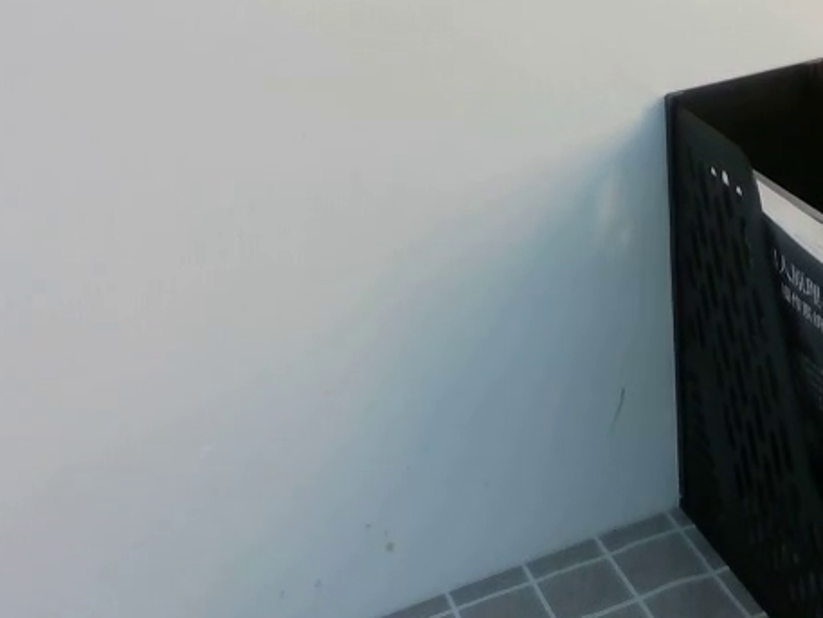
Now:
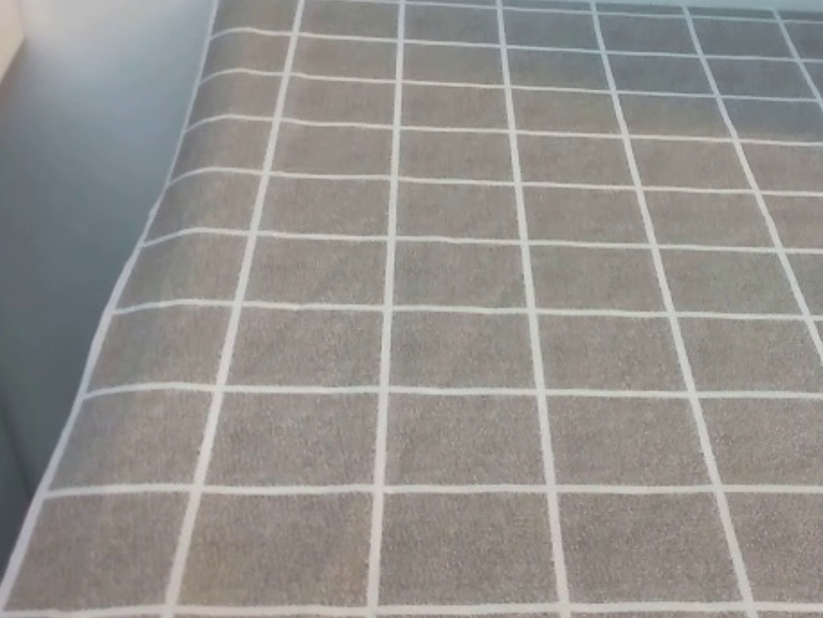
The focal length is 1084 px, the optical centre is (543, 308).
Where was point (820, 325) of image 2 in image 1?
out of view
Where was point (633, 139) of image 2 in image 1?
out of view
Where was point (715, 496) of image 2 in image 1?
out of view
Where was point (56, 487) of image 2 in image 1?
out of view
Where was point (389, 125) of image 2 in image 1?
out of view
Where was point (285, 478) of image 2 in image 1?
out of view
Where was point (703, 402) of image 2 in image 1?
out of view
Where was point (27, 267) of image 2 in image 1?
out of view
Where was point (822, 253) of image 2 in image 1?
out of view
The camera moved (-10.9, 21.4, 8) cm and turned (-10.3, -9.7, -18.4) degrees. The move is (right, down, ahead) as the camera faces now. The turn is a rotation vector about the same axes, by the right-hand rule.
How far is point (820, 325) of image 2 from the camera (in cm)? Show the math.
Same point in image 1: out of view, so can't triangulate
Depth by eye ≈ 40.3 cm
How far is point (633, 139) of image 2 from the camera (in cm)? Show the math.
Same point in image 1: out of view, so can't triangulate
Depth by eye ≈ 49.8 cm
